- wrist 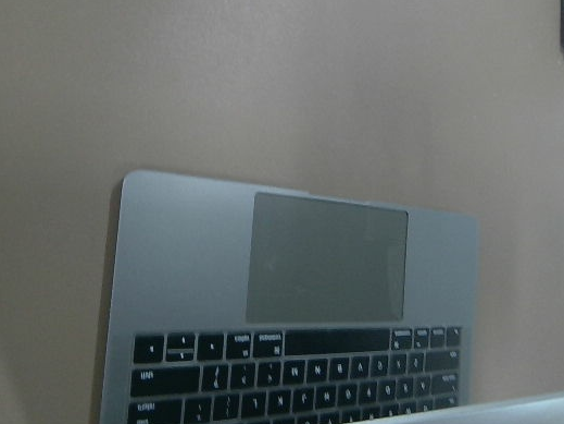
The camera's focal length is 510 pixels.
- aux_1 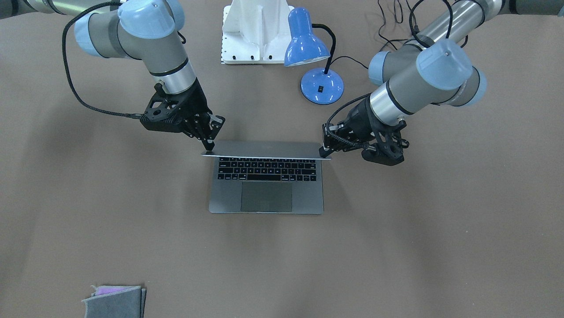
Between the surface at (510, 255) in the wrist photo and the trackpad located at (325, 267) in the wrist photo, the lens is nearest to the trackpad located at (325, 267) in the wrist photo.
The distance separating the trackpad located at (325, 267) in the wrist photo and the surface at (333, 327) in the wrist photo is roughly 4.3 centimetres.
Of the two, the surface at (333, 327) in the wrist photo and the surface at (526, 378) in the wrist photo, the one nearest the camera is the surface at (333, 327) in the wrist photo.
